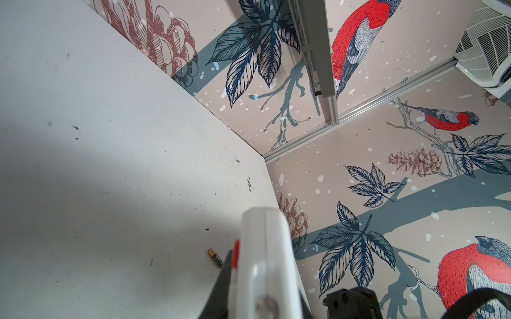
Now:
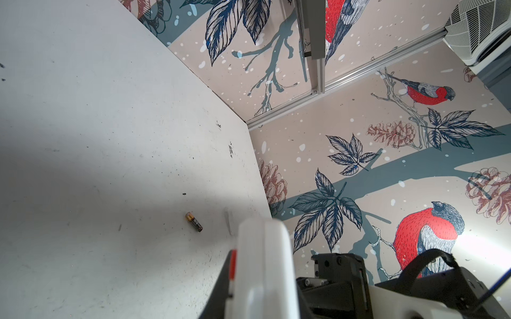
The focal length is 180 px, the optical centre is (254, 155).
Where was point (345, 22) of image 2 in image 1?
[351, 62]
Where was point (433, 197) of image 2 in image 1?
[476, 231]
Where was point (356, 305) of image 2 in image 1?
moved
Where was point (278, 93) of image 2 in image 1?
[293, 128]
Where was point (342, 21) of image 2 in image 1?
[348, 62]
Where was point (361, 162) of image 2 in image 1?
[385, 192]
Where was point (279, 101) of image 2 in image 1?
[294, 134]
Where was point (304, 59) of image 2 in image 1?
[315, 96]
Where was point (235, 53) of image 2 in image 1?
[251, 96]
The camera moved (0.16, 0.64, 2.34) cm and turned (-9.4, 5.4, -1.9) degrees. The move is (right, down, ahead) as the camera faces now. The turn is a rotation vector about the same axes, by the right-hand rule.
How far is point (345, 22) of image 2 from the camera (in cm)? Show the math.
Same point in image 1: (351, 62)
Lens distortion: small, but non-square pixels can throw off triangulation
Estimated depth ≈ 62.2 cm
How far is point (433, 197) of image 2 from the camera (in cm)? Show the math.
Same point in image 1: (476, 231)
Lens distortion: small
With the camera's turn undone = (476, 231) rotated by (9.4, -5.4, 1.9) degrees = (426, 199)
Parallax in x = 426 − 433 = -7 px, too small to triangulate
Estimated depth ≈ 66.7 cm
